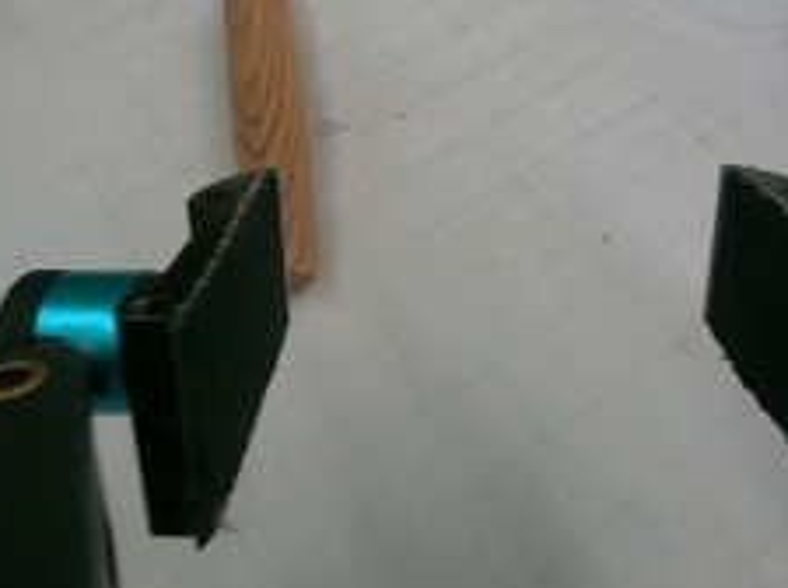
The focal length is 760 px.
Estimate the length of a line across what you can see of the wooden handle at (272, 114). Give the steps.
Real size: about 1.7 cm
Edges: (237, 119), (303, 111)
Size in the image = sqrt((303 - 237)^2 + (119 - 111)^2) = 66 px
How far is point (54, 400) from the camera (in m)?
0.061
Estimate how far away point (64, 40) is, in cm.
25.8
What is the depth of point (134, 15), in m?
0.262
